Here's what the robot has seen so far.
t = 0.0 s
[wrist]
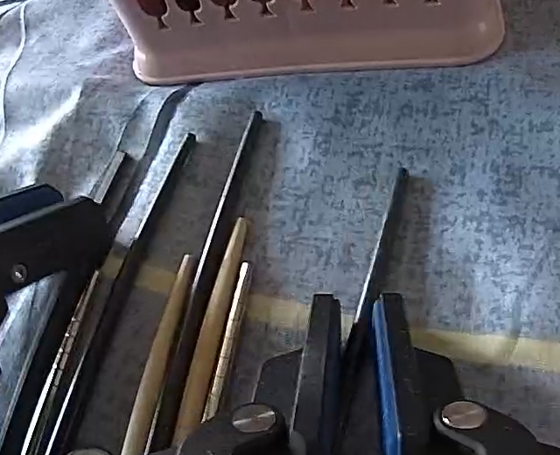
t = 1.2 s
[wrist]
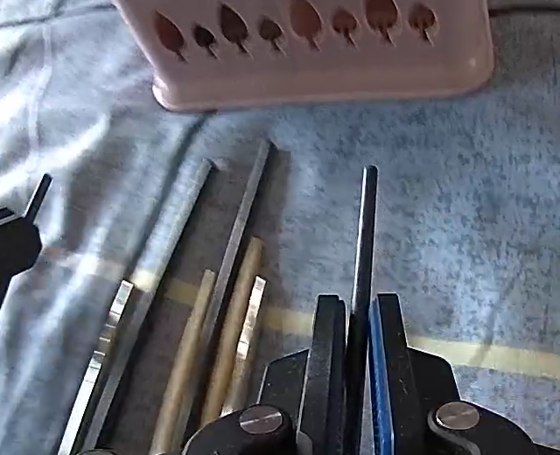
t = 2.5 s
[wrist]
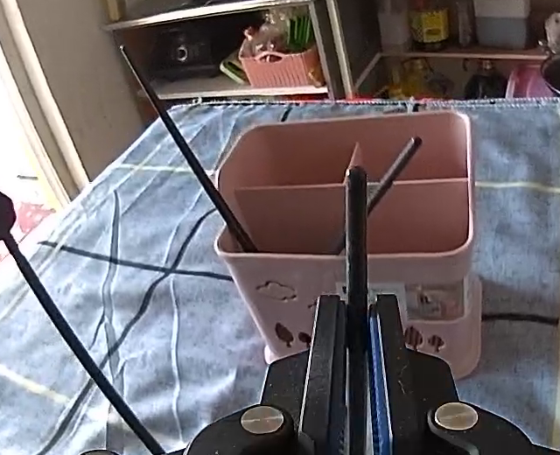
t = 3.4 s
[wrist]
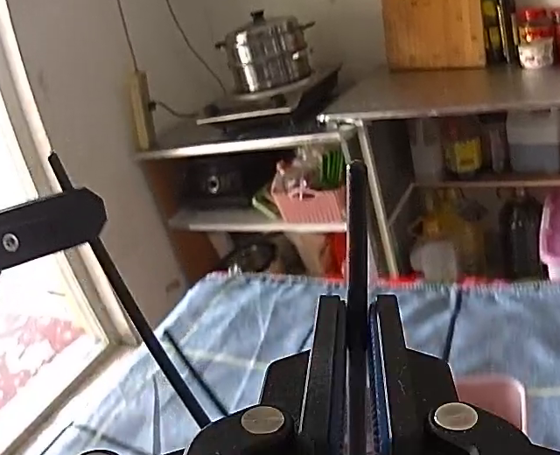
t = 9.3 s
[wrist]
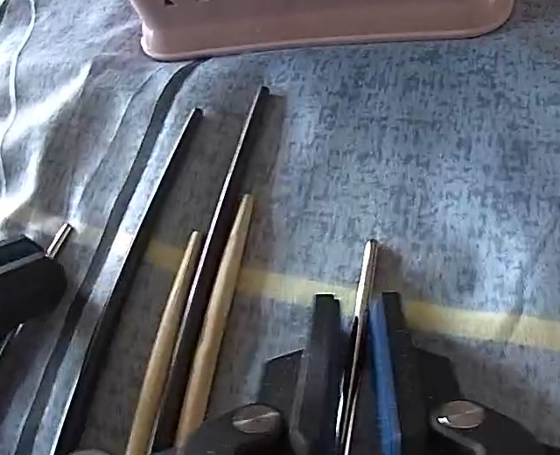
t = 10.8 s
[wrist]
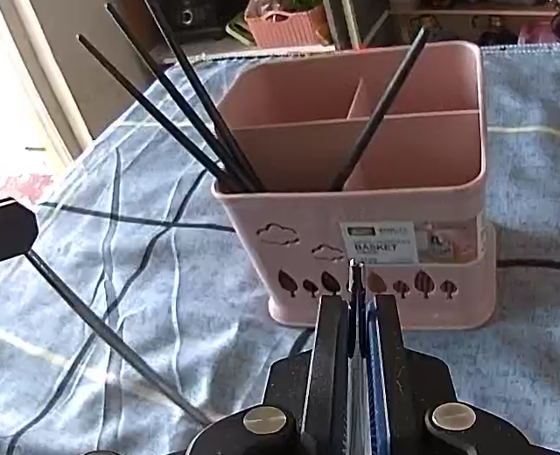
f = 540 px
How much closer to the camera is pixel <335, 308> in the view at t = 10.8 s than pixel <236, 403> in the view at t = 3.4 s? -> 16.9 inches
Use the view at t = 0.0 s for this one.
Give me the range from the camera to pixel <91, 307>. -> 6.0 inches
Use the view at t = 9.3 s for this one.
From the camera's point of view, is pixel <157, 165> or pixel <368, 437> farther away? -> Pixel <157, 165>
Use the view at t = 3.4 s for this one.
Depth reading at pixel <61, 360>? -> 68.6 inches
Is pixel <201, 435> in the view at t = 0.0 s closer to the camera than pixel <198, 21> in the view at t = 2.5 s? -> Yes
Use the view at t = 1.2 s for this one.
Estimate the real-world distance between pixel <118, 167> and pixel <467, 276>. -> 5.6 inches
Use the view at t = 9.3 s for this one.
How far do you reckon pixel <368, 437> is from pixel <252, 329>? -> 1.6 inches
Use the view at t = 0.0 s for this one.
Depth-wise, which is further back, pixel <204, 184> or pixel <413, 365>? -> Pixel <204, 184>
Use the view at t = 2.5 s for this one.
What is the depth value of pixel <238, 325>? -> 16.3 inches
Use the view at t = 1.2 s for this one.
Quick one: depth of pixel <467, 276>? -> 5.9 inches
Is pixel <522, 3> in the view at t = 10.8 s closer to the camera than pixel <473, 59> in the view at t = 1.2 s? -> No
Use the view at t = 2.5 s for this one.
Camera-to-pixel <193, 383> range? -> 14.7 inches
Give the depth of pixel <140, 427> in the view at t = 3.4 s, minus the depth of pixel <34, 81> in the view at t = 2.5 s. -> -35.7 inches
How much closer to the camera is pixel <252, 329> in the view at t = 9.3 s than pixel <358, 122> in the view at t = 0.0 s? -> 1.0 inches
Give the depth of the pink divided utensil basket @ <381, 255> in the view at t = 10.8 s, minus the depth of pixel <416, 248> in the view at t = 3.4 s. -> -50.2 inches
